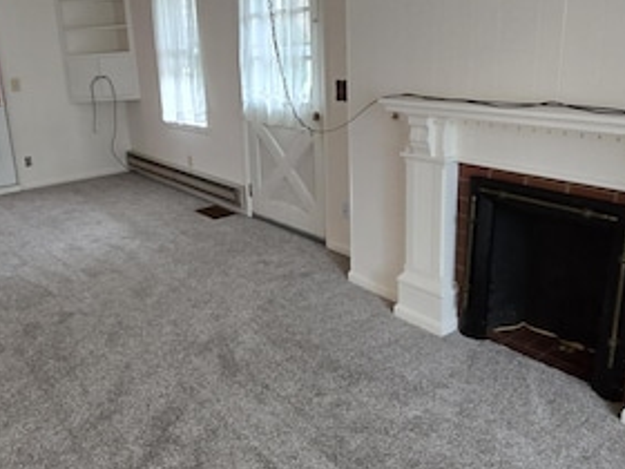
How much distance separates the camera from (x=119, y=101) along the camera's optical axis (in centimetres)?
628

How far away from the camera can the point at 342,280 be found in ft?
12.1

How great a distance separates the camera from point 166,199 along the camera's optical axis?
18.0 feet

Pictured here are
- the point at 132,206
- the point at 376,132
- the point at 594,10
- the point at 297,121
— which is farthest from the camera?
the point at 132,206

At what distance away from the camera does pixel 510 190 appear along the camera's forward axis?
8.98 feet

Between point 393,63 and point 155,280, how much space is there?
193 cm

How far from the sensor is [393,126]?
10.3ft

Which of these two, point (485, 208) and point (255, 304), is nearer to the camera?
point (485, 208)

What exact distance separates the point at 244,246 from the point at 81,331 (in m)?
1.41

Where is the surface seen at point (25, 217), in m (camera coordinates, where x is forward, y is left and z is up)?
(5.12, 2.54, 0.16)

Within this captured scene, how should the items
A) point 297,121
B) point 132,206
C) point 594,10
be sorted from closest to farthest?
point 594,10 < point 297,121 < point 132,206

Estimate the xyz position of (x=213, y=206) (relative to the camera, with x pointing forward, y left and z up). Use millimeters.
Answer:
(5182, 883, 258)

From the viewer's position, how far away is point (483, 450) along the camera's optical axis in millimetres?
2252

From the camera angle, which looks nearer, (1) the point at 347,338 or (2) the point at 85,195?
(1) the point at 347,338

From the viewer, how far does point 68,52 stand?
232 inches

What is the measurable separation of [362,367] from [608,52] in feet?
5.27

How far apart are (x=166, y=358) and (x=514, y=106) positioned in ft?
6.26

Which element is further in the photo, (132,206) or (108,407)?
(132,206)

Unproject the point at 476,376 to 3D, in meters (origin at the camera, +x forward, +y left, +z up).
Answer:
(2.70, -0.69, -0.59)

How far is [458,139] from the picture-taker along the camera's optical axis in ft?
9.26

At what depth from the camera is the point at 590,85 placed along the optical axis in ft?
7.63

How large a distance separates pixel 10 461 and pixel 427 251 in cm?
202

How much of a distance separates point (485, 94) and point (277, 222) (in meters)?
2.33
